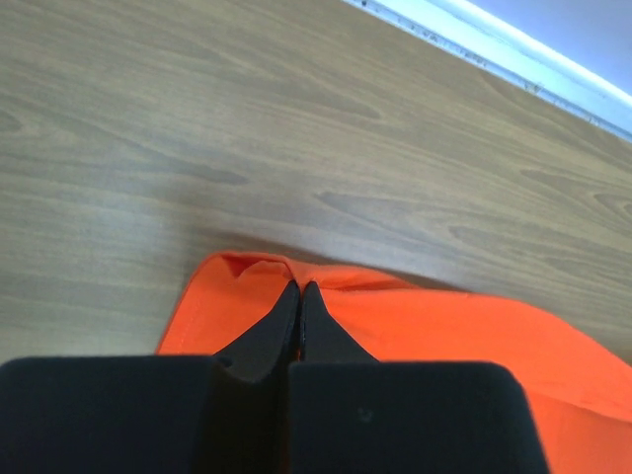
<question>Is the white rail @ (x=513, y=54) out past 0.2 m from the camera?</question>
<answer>Yes.</answer>
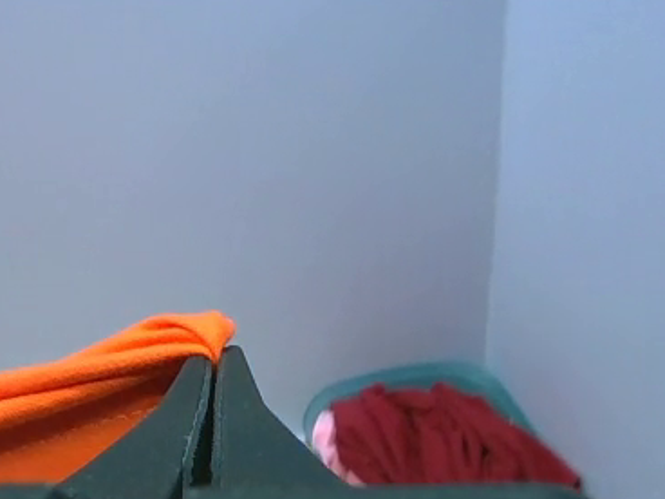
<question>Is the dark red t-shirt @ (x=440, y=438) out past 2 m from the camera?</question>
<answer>No.</answer>
